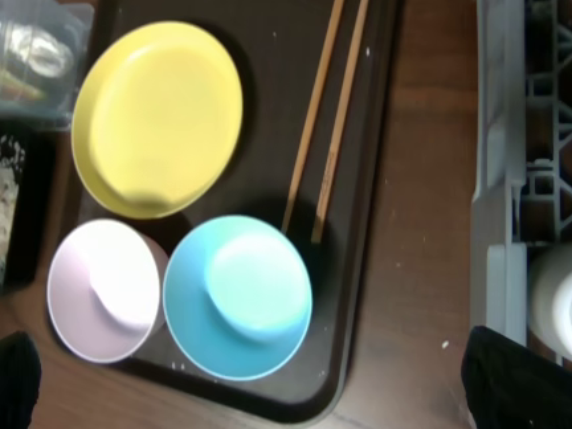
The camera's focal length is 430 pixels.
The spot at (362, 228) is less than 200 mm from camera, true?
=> Nope
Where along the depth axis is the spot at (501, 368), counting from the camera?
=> 87 mm
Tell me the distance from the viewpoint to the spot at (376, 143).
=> 329 mm
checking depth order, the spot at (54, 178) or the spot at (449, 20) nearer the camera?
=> The spot at (449, 20)
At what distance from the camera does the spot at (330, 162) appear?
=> 347 mm
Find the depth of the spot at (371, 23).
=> 349 mm
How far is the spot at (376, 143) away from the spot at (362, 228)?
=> 64 mm
